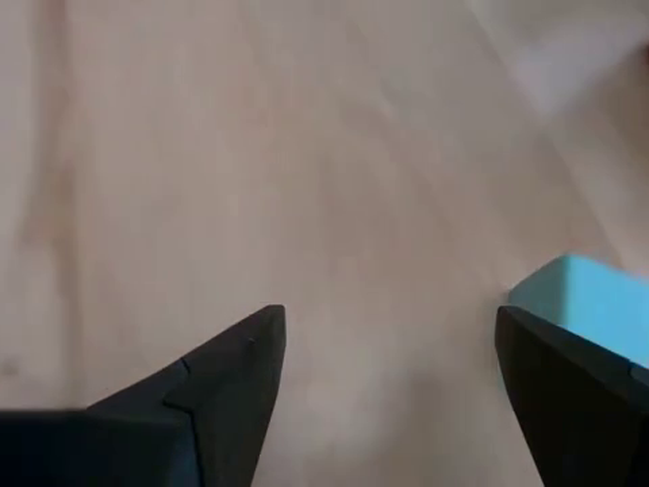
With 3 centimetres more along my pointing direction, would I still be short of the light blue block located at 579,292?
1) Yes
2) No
2
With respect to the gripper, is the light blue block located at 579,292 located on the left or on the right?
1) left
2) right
2
